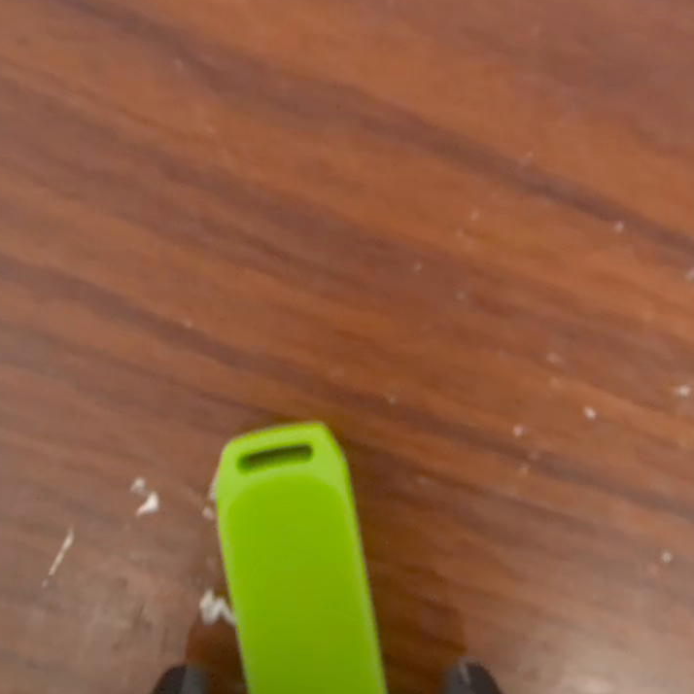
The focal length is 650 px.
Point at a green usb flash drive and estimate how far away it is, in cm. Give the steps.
Position in the image: (286, 500)
Opposite edges: (241, 652), (375, 628)
Size in pixels = sqrt((375 - 241)^2 + (652 - 628)^2) = 136 px
Real size ≈ 1.7 cm
Depth = focal length * real size / size in pixels = 650 * 1.7 / 136 = 8.1 cm
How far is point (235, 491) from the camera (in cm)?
8.2
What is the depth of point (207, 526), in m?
0.090
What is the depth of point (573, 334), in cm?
8.9
